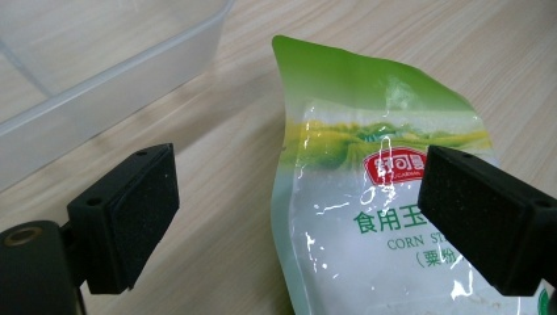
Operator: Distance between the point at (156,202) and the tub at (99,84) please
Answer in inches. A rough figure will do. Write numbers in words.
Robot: Two inches
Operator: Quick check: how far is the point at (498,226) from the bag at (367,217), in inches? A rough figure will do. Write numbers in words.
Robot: Three inches
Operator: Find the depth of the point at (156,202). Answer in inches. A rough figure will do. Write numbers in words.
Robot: Three inches
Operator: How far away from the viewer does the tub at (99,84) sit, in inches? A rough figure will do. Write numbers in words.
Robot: Four inches
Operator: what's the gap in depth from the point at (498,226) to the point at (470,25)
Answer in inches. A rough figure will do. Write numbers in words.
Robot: Seven inches
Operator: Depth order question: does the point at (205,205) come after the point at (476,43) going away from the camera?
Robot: No
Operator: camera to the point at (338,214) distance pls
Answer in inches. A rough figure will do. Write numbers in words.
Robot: Six inches
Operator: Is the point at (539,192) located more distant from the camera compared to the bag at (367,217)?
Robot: No
